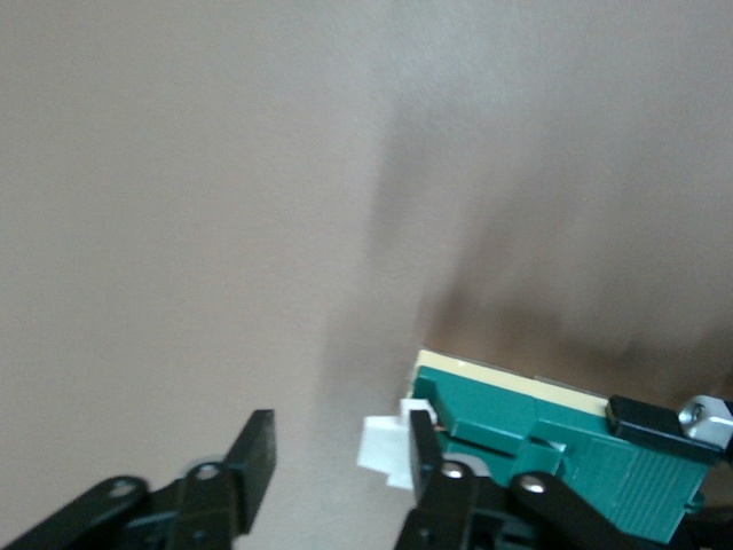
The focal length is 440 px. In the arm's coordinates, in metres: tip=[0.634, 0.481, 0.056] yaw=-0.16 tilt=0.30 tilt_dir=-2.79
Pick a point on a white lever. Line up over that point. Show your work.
White lever: at (384, 445)
Where the gripper would land: (377, 368)
Gap right in the image ≈ 0.014 m
Gap up in the image ≈ -0.006 m
Image right, in the arm's axes = (cos(yaw), sin(yaw)) = (cos(-0.16), sin(-0.16)) = (0.987, -0.159)
Image up, in the arm's axes = (-sin(yaw), cos(yaw)) = (0.159, 0.987)
Move = gap right * image right + gap up * image up = 0.014 * (0.987, -0.159) + (-0.006) * (0.159, 0.987) = (0.013, -0.008) m
Target = tip + move = (0.634, 0.481) + (0.013, -0.008) = (0.647, 0.473) m
Distance to move = sqrt(0.013^2 + (-0.008)^2) = 0.015 m
Lined up before moving (within 0.02 m)? 0.015 < 0.02, so yes
